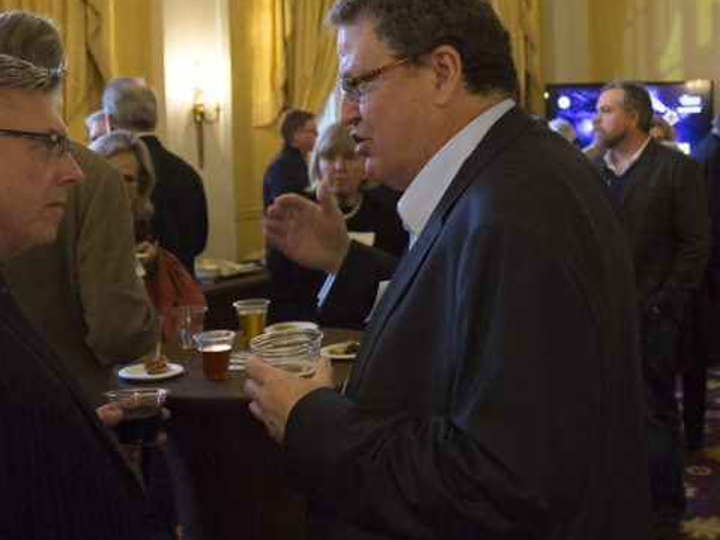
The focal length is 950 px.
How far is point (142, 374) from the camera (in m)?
2.385
